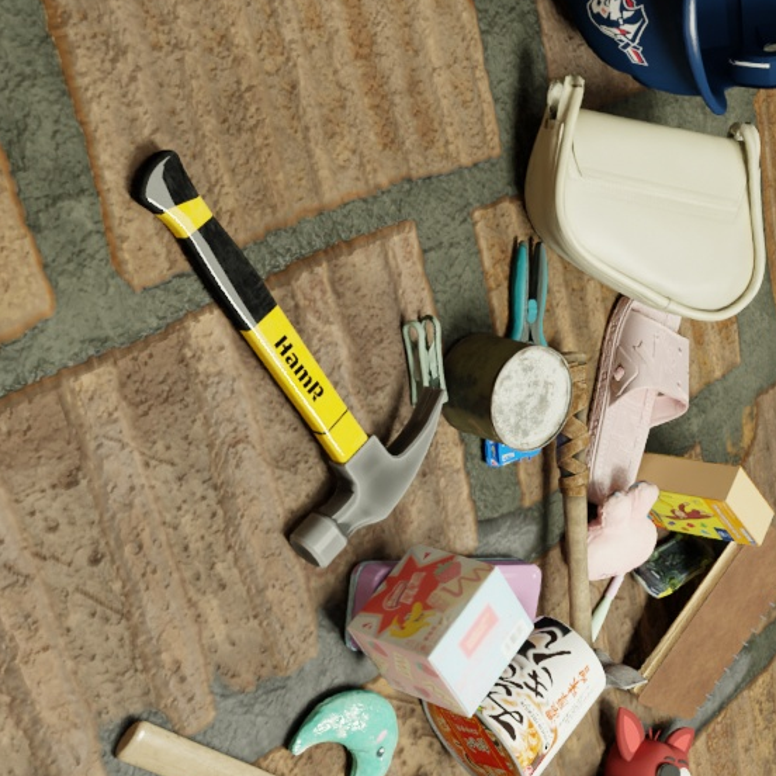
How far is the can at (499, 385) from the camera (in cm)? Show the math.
Edges: (447, 391), (571, 391)
Actual size ≈ 10.4 cm
Size in pixels = 571 − 447 = 124 px
Focal length ≈ 1290 px
Distance = focal length × actual size / size in pixels = 1290 × 10.4 / 124 = 108.2 cm
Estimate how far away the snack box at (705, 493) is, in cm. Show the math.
Edges: (638, 480), (767, 502)
Actual size ≈ 13.2 cm
Size in pixels = √((767 − 638)² + (502 − 480)²) = 131 px
Distance = focal length × actual size / size in pixels = 1290 × 13.2 / 131 = 130.0 cm
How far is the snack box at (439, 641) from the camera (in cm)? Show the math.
Edges: (489, 563), (396, 689)
Actual size ≈ 12.2 cm
Size in pixels = √((489 − 396)² + (689 − 563)²) = 157 px
Distance = focal length × actual size / size in pixels = 1290 × 12.2 / 157 = 100.2 cm
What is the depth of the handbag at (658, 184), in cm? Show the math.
Edges: (527, 173), (765, 238)
Actual size ≈ 22.3 cm
Size in pixels = √((765 − 527)² + (238 − 173)²) = 247 px
Distance = focal length × actual size / size in pixels = 1290 × 22.3 / 247 = 116.5 cm
